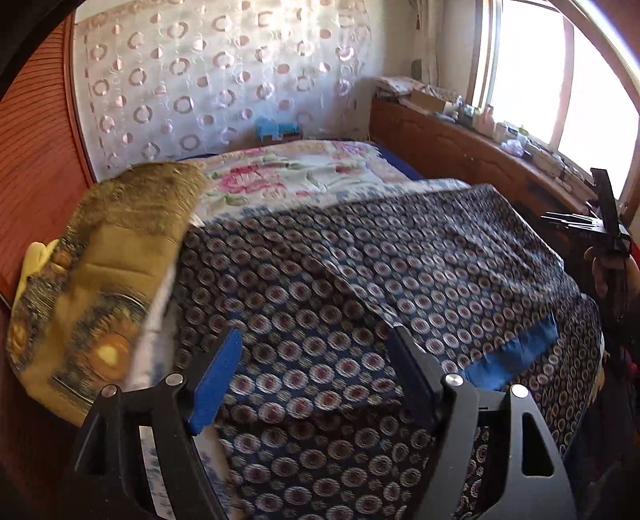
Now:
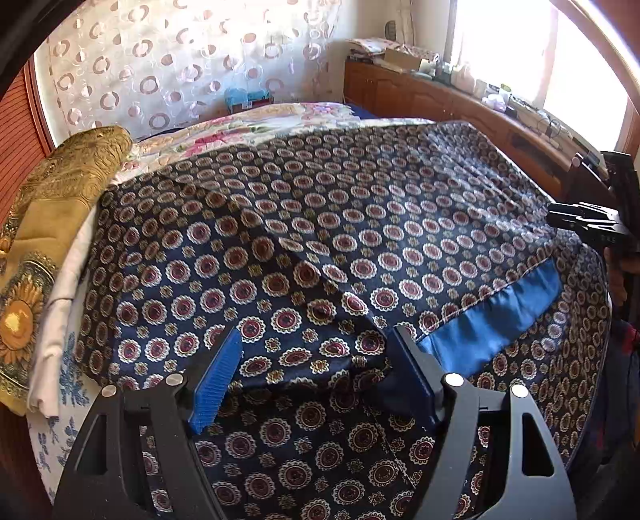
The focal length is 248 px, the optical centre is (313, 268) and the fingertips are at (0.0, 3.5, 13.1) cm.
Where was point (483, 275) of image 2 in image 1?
[497, 329]
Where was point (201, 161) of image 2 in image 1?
[284, 220]
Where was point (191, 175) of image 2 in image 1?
[279, 233]
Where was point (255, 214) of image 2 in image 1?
[344, 280]
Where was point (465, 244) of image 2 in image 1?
[486, 305]
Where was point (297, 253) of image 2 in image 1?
[377, 315]
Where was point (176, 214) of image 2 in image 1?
[276, 271]
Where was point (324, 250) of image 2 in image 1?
[393, 311]
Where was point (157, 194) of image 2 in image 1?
[248, 247]
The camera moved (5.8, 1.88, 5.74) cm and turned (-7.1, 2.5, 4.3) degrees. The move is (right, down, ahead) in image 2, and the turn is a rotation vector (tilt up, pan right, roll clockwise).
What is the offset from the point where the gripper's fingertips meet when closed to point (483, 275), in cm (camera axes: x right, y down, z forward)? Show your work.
In image 1: (497, 329)
Lens distortion: too large to triangulate
Depth by eye ≈ 15.7 cm
Right of the camera ≈ 13.0 cm
Down from the camera ≈ 0.5 cm
From the fingertips = (right, down, depth) - fingertips = (13.0, 0.5, 15.7) - (0.0, 3.5, 13.1) = (13.0, -3.0, 2.6) cm
Between the fingers? no
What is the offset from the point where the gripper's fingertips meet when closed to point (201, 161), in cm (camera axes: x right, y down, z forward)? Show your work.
In image 1: (284, 220)
Lens distortion: too large to triangulate
Depth by eye ≈ 20.5 cm
Right of the camera ≈ -10.7 cm
Down from the camera ≈ -10.3 cm
From the fingertips = (right, down, depth) - fingertips = (-10.7, -10.3, 20.5) - (0.0, 3.5, 13.1) = (-10.7, -13.8, 7.4) cm
Between the fingers? no
